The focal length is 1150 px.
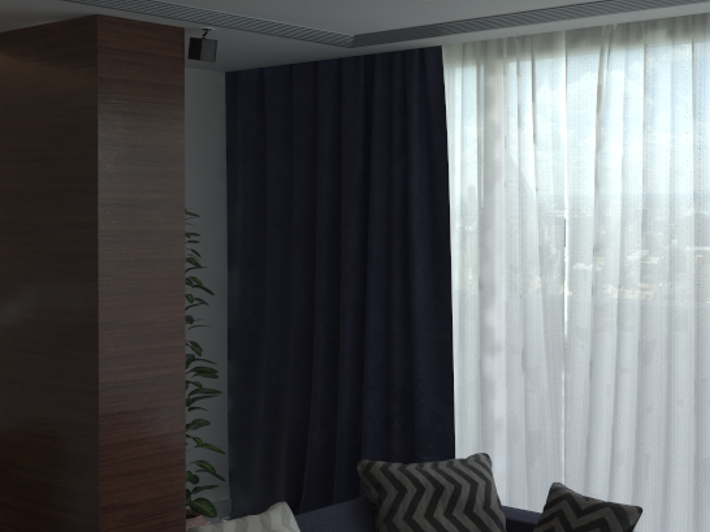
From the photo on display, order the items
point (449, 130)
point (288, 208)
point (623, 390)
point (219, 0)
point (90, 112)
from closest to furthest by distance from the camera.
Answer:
point (219, 0) < point (90, 112) < point (623, 390) < point (449, 130) < point (288, 208)

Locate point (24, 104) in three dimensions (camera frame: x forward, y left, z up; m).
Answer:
(5.05, 1.45, 0.71)

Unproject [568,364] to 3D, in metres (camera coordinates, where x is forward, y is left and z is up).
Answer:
(5.20, -0.97, -0.45)

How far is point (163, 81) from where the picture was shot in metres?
4.94

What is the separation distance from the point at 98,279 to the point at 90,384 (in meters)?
0.44

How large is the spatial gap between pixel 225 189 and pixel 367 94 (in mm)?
1148

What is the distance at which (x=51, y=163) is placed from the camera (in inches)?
194

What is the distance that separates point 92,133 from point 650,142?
2338 millimetres

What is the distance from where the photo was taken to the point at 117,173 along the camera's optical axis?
478 cm

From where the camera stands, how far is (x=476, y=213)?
5576 mm

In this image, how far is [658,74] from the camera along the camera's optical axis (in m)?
4.85

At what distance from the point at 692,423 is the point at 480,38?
1.97m

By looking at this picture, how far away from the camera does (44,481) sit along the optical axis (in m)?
5.02

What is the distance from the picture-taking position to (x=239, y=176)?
649 centimetres

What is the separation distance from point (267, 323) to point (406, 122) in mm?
1416

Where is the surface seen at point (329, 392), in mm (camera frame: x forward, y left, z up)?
(6138, 134, -670)

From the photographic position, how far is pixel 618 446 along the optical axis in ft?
16.6

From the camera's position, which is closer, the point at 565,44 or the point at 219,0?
the point at 219,0

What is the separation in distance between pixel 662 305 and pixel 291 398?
2.22 m

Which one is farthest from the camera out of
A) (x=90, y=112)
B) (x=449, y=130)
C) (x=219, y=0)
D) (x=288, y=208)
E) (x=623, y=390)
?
(x=288, y=208)

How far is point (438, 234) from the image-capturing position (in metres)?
5.61

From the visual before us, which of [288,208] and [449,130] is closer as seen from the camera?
[449,130]
